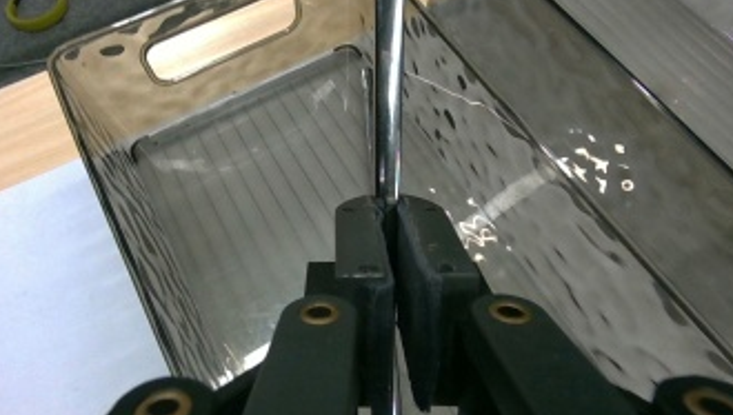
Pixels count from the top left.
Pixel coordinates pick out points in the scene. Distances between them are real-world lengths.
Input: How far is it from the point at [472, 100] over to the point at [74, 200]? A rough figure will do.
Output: Around 8 inches.
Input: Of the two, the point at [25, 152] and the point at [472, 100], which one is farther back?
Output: The point at [25, 152] is the more distant one.
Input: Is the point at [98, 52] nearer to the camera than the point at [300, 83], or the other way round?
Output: The nearer one is the point at [98, 52].
